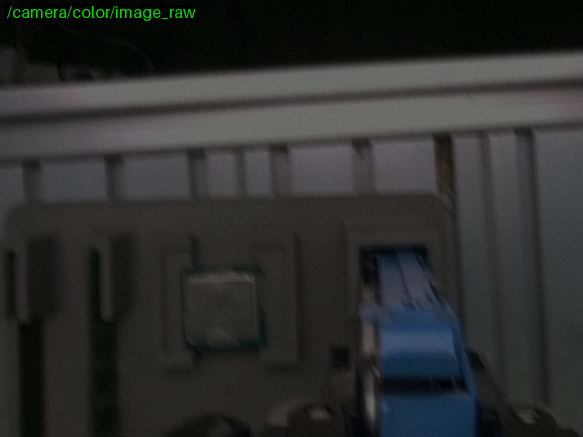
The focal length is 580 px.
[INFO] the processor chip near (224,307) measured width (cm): 4
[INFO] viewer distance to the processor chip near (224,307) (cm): 26
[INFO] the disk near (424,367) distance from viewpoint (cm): 12
